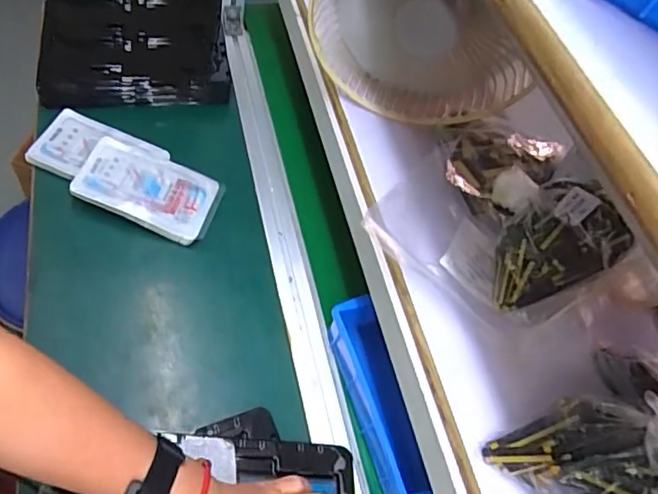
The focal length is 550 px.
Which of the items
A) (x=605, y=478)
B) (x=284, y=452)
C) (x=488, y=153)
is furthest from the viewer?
(x=284, y=452)

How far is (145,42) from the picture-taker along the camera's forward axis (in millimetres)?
783

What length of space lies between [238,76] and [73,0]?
0.974 feet

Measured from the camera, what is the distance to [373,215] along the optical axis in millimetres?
426

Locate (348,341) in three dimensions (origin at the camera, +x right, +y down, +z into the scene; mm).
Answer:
(15, 100, 625)

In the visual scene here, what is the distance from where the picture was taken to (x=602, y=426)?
365 mm

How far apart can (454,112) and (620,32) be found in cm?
31.2

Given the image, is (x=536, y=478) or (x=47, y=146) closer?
(x=536, y=478)

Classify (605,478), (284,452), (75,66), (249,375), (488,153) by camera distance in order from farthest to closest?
1. (75,66)
2. (249,375)
3. (284,452)
4. (488,153)
5. (605,478)

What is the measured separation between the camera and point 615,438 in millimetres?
361

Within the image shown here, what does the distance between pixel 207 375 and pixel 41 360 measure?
0.242 metres

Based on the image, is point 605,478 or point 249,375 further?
point 249,375

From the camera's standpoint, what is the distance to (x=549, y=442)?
37.5 centimetres

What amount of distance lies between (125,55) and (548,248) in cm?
64.0

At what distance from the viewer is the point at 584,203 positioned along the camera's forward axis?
433mm

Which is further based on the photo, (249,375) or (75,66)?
(75,66)

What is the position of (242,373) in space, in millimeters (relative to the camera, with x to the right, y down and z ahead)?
(-101, 140, 628)

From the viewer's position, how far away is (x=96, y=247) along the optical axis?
0.639m

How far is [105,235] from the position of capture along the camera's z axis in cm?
64.7

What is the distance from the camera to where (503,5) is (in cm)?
22.8

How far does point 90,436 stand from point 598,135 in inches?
14.56

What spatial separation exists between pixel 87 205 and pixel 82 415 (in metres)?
0.335

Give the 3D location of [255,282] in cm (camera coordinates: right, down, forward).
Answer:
(-9.6, 4.4, 69.5)
